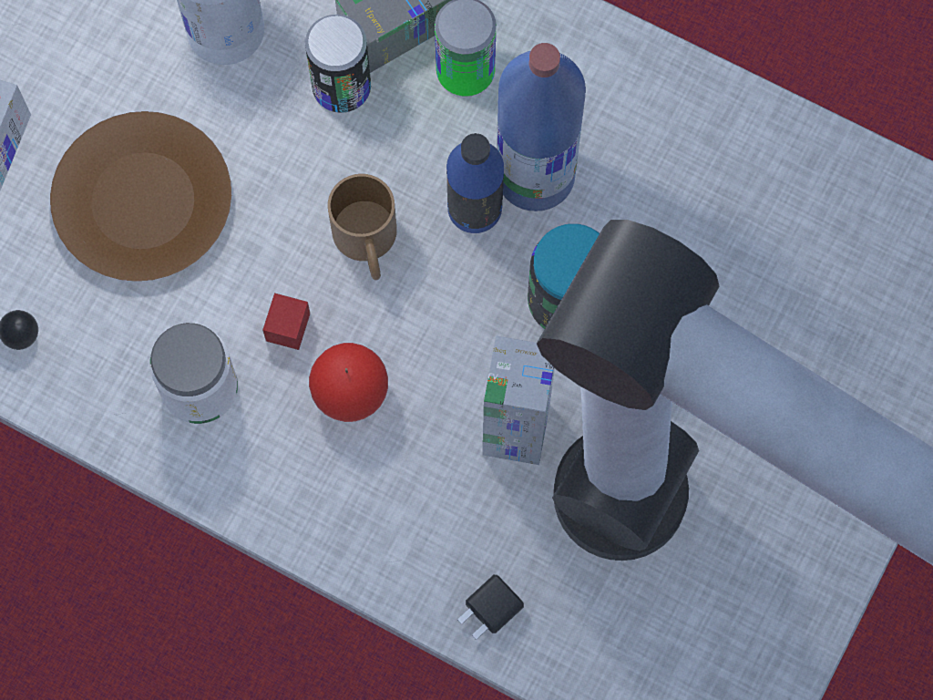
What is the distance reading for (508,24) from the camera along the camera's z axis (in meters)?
2.542

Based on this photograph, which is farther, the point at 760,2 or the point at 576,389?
the point at 760,2

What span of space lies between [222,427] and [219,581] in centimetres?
84.7

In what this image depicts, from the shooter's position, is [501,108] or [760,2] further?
[760,2]

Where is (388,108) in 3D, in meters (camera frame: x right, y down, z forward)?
(-0.087, -0.269, 2.511)

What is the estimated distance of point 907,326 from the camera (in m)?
2.437

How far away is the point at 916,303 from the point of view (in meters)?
2.445

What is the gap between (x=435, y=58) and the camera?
97.74 inches

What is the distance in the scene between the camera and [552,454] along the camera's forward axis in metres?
2.396

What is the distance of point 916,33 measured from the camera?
3.458 meters

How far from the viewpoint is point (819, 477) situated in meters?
1.824

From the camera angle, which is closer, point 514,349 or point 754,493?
point 514,349

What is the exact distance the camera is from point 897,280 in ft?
8.046

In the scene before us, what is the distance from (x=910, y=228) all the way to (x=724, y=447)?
0.326 m

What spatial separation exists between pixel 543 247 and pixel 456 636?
41.4 centimetres

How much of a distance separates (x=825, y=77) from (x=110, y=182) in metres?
1.359

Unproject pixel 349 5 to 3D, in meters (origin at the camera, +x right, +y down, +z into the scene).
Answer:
(-0.128, -0.377, 2.466)

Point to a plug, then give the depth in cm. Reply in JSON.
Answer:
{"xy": [492, 605], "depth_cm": 232.7}

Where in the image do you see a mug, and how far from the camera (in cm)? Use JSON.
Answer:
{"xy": [363, 219], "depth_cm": 246.9}
